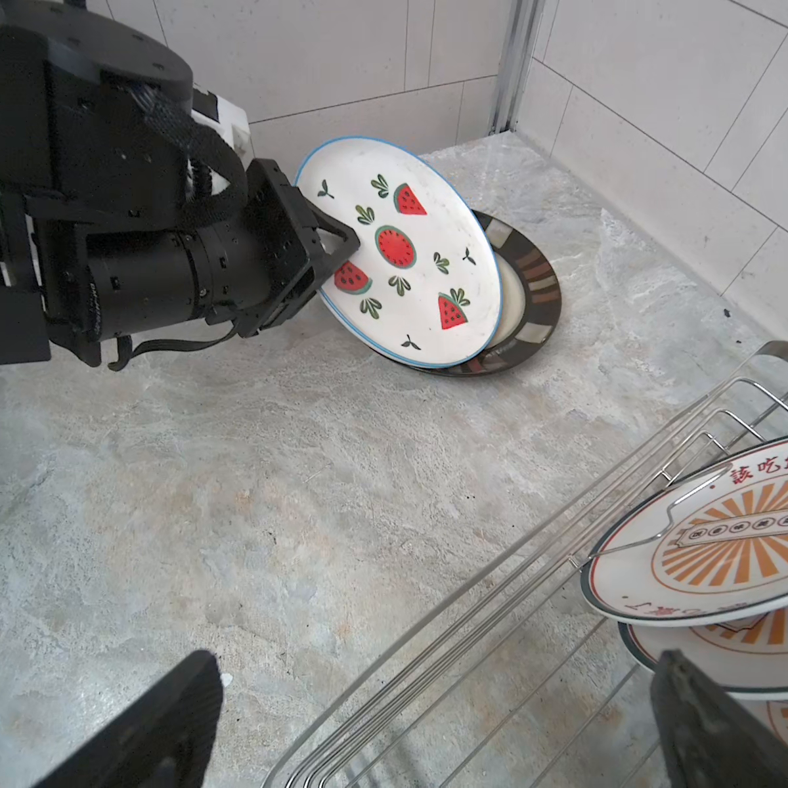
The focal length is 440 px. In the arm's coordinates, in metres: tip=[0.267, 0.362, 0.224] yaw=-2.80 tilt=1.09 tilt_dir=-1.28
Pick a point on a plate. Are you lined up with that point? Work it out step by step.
Plate: at (414, 293)
Spot straight below the gripper: (384, 734)
Error right in the picture ≈ 0.010 m
Error up in the picture ≈ 0.297 m
Picture right, in the arm's axes = (cos(yaw), sin(yaw)) = (cos(-2.80), sin(-2.80)) = (-0.942, -0.335)
Picture up, in the arm's axes = (-sin(yaw), cos(yaw)) = (0.335, -0.942)
Move = error right × picture right + error up × picture up = 0.010 × (-0.942, -0.335) + 0.297 × (0.335, -0.942) = (0.090, -0.283) m
New position = tip + move = (0.267, 0.362) + (0.090, -0.283) = (0.357, 0.079) m
Distance to move = √(0.090² + (-0.283)²) = 0.297 m
Lined up (within 0.02 m)? 0.297 ≥ 0.02, so no
